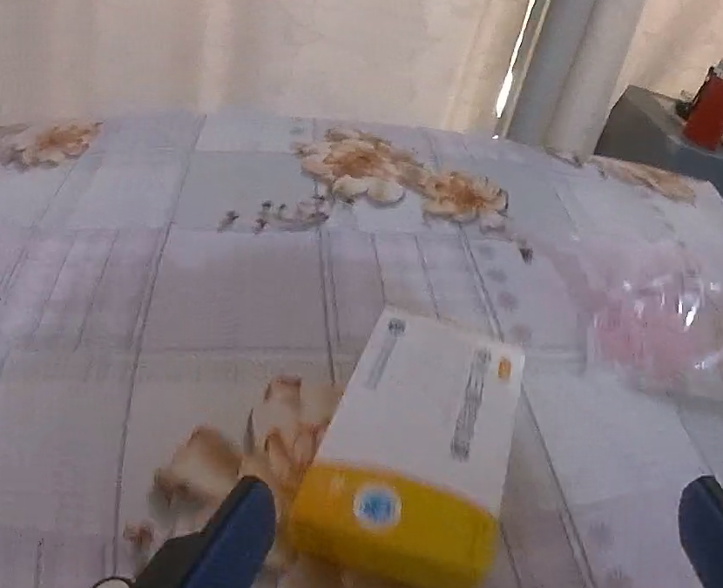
The grey nightstand at [715, 166] is at a depth of 86.8 cm.
Point [576, 182] appears at a camera distance of 43.7 cm.
Of the bed at [79, 314] and point [697, 495], the one in front from the camera's view is point [697, 495].
